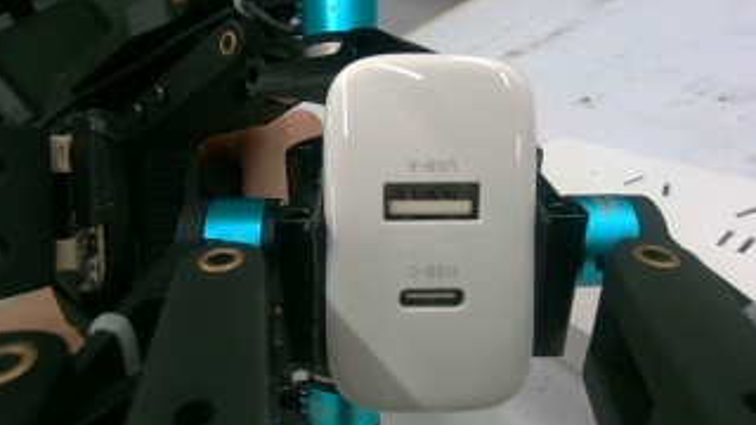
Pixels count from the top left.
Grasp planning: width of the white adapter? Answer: 3 cm.
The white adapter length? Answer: 6 cm.
